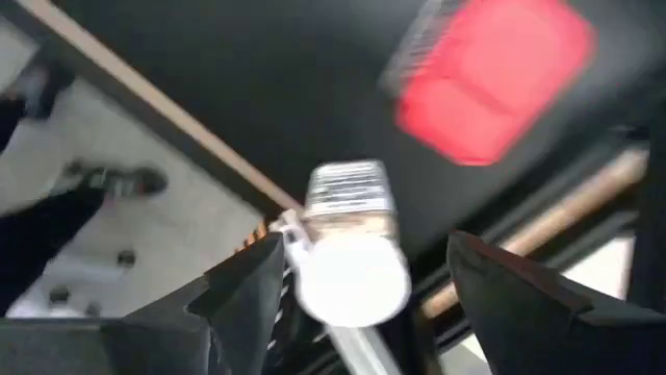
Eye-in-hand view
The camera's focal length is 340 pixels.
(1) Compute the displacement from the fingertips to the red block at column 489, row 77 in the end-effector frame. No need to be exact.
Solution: 5 cm right, 5 cm up and 4 cm forward
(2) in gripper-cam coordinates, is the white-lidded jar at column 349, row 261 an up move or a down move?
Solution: down
